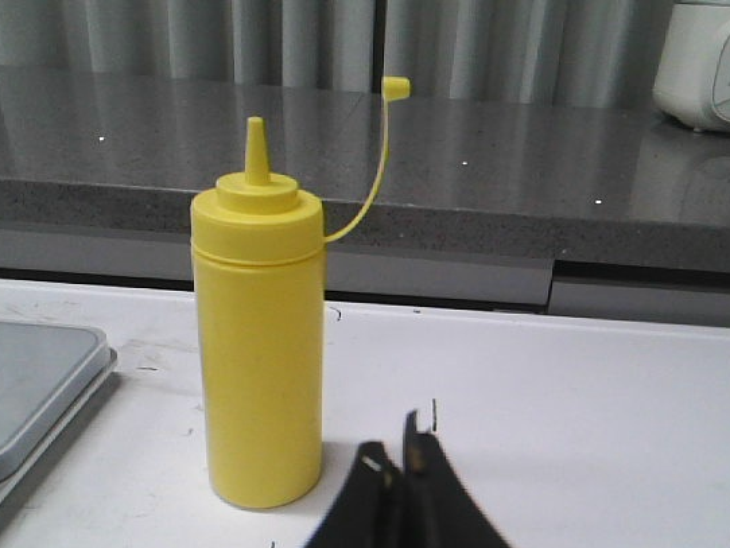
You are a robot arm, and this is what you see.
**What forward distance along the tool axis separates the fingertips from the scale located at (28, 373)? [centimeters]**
About 26.2 centimeters.

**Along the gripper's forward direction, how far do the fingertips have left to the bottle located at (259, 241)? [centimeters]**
About 18.7 centimeters.

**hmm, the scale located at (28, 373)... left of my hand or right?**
Left.

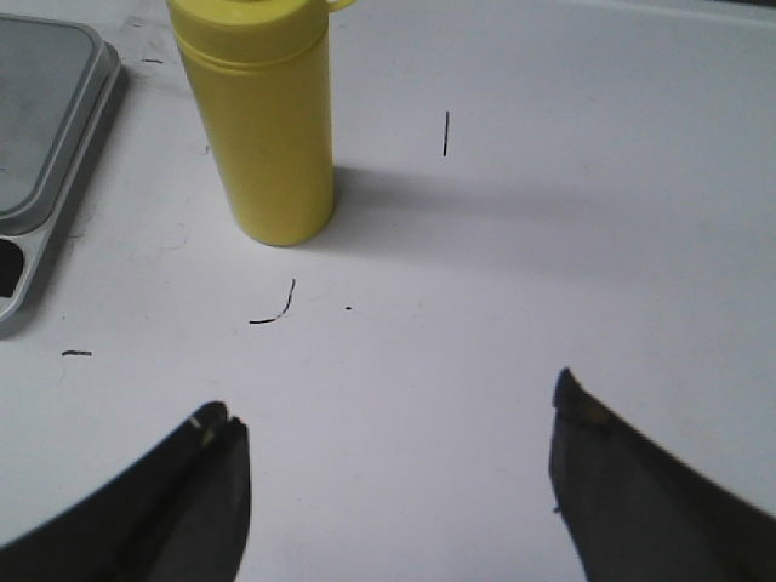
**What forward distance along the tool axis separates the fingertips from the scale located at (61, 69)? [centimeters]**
About 28.3 centimeters.

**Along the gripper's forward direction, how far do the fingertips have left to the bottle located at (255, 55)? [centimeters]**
About 14.5 centimeters.

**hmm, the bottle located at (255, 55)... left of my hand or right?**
Left.

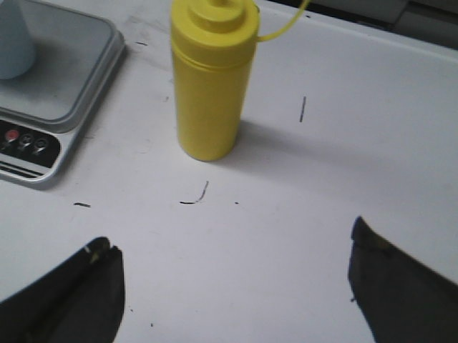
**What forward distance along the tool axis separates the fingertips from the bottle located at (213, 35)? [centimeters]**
About 14.5 centimeters.

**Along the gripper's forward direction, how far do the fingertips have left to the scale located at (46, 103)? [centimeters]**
About 23.8 centimeters.

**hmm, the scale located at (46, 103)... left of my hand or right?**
Left.

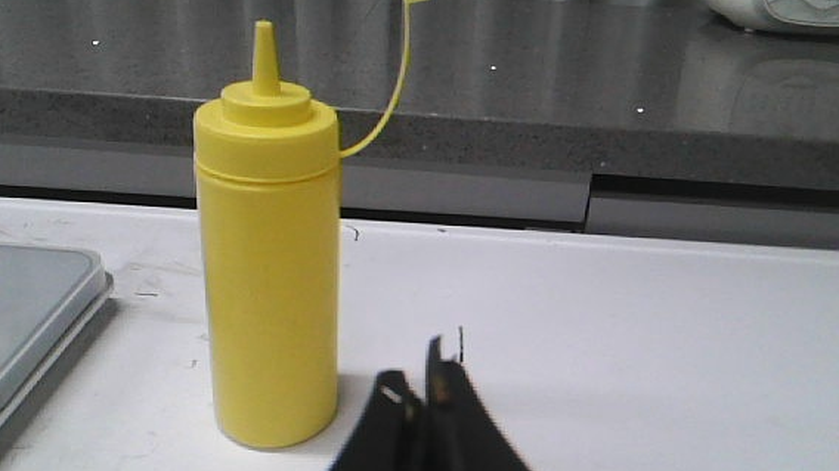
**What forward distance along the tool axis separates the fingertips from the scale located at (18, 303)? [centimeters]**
About 26.0 centimeters.

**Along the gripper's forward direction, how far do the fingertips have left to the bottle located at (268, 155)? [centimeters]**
About 18.6 centimeters.

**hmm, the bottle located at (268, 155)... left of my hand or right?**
Left.

